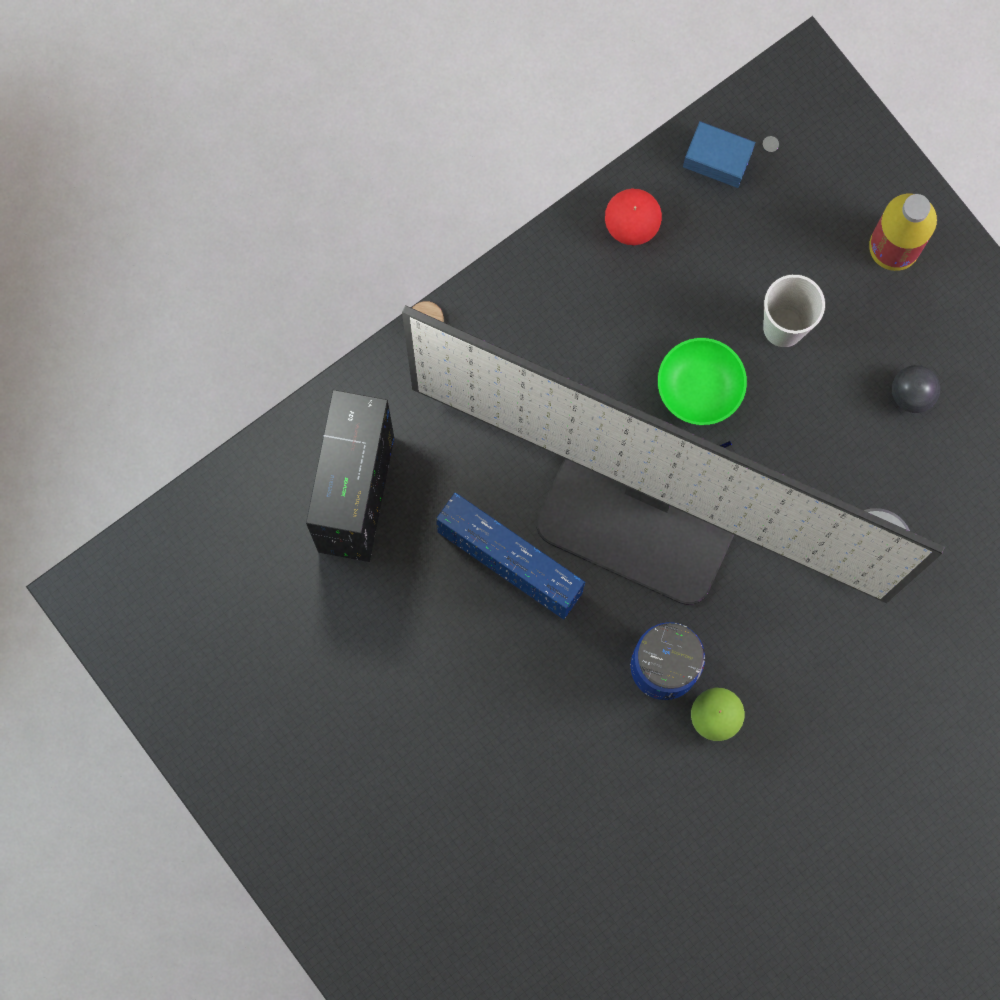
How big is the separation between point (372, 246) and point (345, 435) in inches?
44.55

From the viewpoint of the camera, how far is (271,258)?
395.1 cm

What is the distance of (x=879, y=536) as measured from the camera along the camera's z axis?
263.1 centimetres

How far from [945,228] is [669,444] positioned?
659 mm

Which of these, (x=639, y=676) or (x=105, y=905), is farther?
(x=105, y=905)

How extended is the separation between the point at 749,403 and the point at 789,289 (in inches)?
5.80

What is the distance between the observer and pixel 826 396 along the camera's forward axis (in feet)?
10.160

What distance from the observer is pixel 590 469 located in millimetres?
2965

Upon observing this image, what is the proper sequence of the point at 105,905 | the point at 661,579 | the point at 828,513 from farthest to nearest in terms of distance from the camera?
the point at 105,905, the point at 661,579, the point at 828,513

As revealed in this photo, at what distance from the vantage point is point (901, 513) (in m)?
3.073

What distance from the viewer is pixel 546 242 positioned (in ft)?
10.263

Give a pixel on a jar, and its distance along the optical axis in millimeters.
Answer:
(667,661), 2926 millimeters

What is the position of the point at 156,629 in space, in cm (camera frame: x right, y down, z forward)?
(-40.3, 15.2, 304.4)

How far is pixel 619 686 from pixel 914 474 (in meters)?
0.434

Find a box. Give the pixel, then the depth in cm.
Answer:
[351, 475], 286.1 cm

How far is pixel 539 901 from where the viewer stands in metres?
2.992

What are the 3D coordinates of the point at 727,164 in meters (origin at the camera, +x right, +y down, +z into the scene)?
(0.272, -0.401, 3.103)

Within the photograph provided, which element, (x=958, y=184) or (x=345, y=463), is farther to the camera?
(x=958, y=184)

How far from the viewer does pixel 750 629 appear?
3.048m
